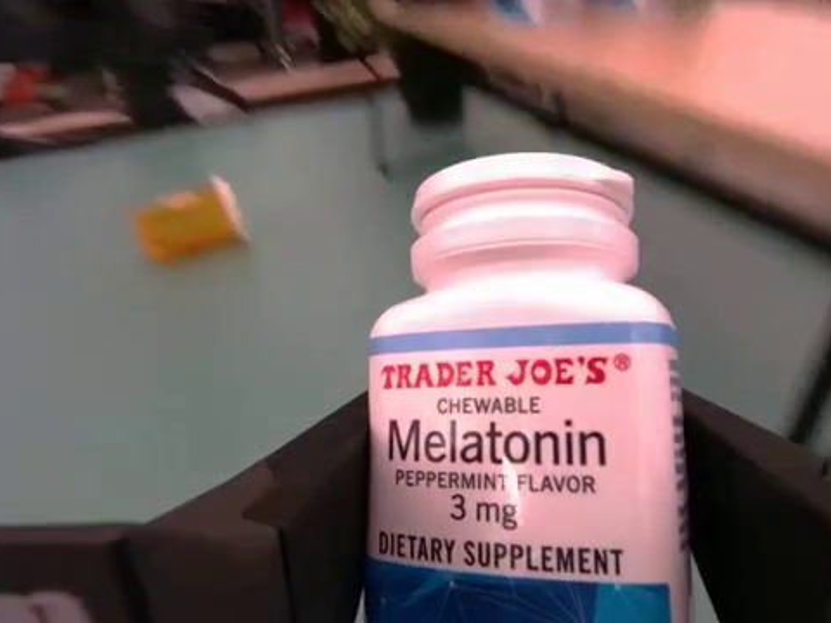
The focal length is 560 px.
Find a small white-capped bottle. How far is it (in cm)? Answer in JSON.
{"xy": [528, 459], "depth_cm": 7.4}
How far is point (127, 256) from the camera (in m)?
0.401
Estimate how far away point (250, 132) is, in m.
0.582
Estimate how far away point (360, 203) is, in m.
0.464
